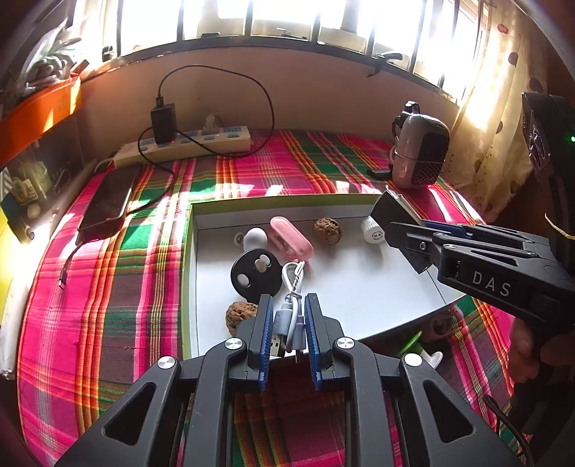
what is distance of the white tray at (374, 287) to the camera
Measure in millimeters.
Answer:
Somewhere near 193 mm.
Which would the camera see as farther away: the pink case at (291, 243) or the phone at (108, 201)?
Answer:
My answer is the phone.
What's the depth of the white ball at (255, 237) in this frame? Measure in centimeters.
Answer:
The white ball at (255, 237) sits about 18.6 cm away.
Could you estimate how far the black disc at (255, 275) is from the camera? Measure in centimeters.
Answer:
The depth is 16.6 cm.
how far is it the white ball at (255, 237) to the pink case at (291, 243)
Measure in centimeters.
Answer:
approx 3.1 cm
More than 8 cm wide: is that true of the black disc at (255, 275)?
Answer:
no
